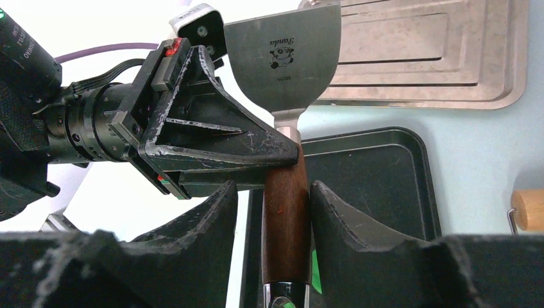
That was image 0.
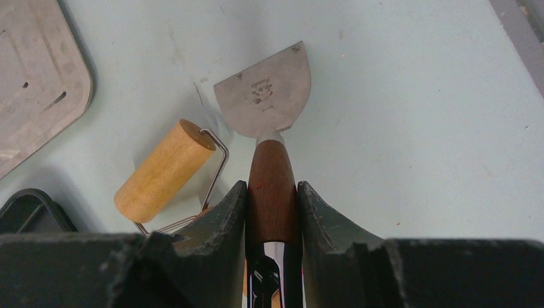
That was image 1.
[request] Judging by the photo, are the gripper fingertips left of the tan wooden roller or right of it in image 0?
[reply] Left
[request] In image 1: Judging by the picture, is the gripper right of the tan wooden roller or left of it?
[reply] Right
